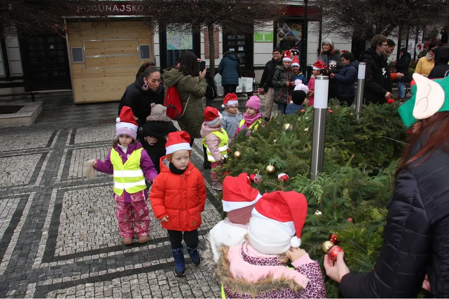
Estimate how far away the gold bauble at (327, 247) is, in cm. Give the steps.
Edge pixels: (332, 242), (323, 252)
Real span ≈ 7.4 cm
Span in the image = √((332 - 323)² + (252 - 242)²) = 13 px
Focal length ≈ 390 px
Distance = focal length × real span / span in the image = 390 × 7.4 / 13 = 222.0 cm
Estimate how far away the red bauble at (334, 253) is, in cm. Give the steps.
Edge pixels: (339, 246), (329, 258)
Real span ≈ 8.3 cm
Span in the image = √((339 - 329)² + (258 - 246)²) = 16 px
Distance = focal length × real span / span in the image = 390 × 8.3 / 16 = 202.3 cm
